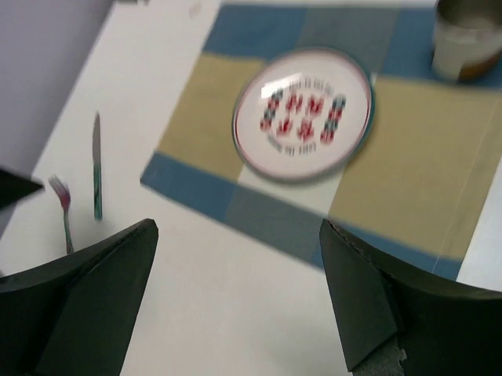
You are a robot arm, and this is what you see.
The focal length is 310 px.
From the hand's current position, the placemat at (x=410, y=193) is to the right.
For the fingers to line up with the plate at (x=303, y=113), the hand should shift 7.9 centimeters to the right.
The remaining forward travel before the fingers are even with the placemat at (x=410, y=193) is 14.1 centimeters.
